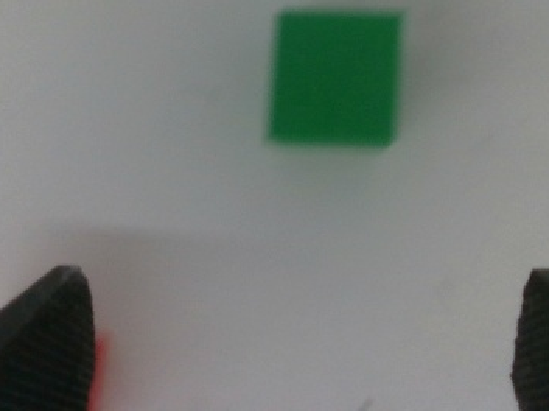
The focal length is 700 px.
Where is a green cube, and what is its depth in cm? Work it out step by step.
Pixel: (333, 108)
Edges: (332, 142), (337, 12)
Size in pixels = √((337 − 332)² + (142 − 12)²) = 130 px
True size ≈ 5.0 cm
Depth = focal length × true size ÷ size in pixels = 700 × 5.0 ÷ 130 = 26.9 cm
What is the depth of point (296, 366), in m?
0.312
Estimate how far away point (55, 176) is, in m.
0.332
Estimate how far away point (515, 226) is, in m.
0.308
